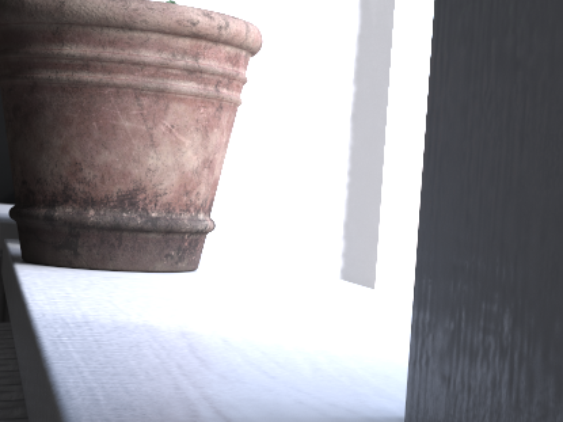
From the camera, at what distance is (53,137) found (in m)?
1.56

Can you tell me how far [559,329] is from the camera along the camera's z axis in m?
0.43

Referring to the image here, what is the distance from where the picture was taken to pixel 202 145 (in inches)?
63.2

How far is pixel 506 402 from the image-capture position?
46 cm

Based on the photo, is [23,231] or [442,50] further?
[23,231]

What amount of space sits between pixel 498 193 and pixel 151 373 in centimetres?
33

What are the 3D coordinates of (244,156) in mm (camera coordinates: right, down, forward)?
(-62, -94, 2099)

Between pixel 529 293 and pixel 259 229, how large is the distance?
1662 millimetres

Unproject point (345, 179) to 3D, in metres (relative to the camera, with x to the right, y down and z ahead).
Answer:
(0.11, -0.06, 2.14)

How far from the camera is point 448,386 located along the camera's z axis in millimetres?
525

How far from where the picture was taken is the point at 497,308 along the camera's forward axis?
48 centimetres

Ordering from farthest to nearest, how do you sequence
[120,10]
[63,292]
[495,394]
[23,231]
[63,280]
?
[23,231] → [120,10] → [63,280] → [63,292] → [495,394]

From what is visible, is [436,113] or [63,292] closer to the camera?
[436,113]

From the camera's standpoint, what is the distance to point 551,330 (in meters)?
0.43

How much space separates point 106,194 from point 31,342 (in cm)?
65

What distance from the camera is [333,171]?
214 centimetres

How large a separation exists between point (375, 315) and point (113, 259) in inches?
19.2

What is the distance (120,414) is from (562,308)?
0.27 m

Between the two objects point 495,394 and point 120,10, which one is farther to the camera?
point 120,10

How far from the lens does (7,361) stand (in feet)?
4.55

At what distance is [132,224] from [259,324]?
0.54 m

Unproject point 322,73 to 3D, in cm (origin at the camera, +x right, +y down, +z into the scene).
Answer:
(7, -24, 213)

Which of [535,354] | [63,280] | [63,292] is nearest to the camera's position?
[535,354]
